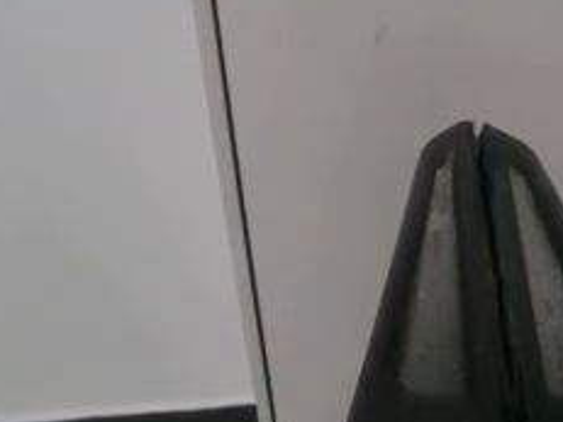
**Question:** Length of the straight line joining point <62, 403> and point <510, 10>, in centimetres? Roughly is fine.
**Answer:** 84 centimetres.

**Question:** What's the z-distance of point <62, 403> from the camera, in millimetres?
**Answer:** 1076 millimetres.

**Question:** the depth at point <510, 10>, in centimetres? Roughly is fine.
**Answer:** 42 centimetres.

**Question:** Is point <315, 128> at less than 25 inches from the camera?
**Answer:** Yes.

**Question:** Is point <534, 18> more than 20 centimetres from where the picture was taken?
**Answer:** Yes.

